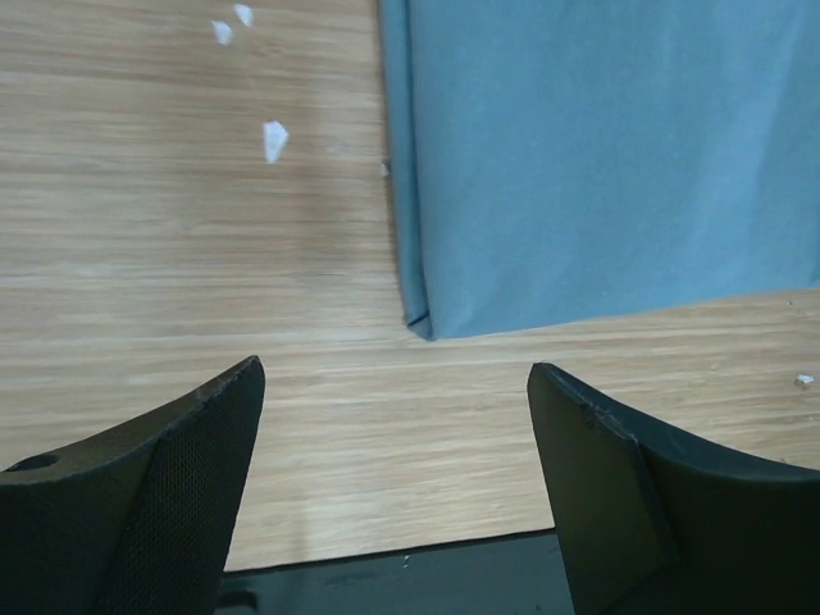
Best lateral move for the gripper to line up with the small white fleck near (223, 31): left.
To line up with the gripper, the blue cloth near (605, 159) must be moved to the left in this image.
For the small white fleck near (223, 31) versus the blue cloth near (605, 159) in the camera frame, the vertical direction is up.
